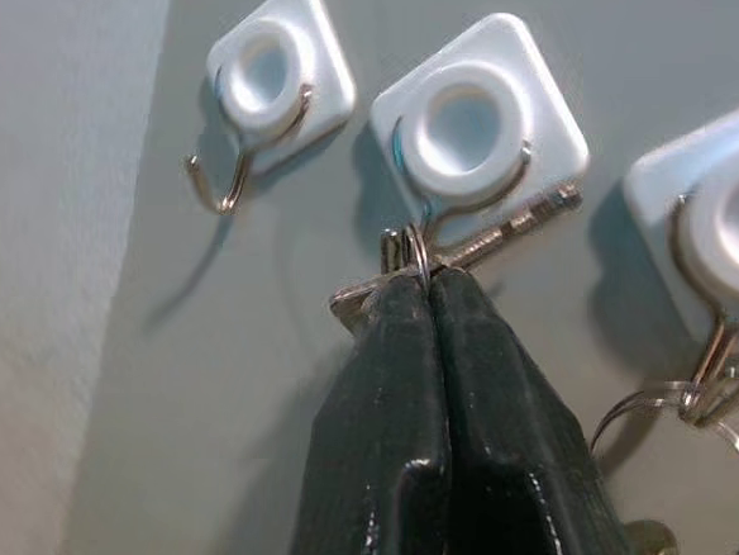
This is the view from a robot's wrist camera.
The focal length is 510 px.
Operator: Between the spot at pixel (127, 138) and the keys at pixel (482, 241), what's closest to the camera?
Robot: keys at pixel (482, 241)
Operator: distance camera the spot at pixel (654, 498)
I need it in inches. Digits only.
Robot: 3.9
Operator: distance camera the spot at pixel (447, 418)
I need it in inches. Digits only.
Robot: 2.5
Operator: What's the distance from my viewpoint to the spot at pixel (713, 257)? I need it in inches. Digits only.
Robot: 3.6
Operator: How far does the spot at pixel (654, 498) sit from the keys at pixel (482, 241)? I need it in inches. Digits only.
Robot: 2.4
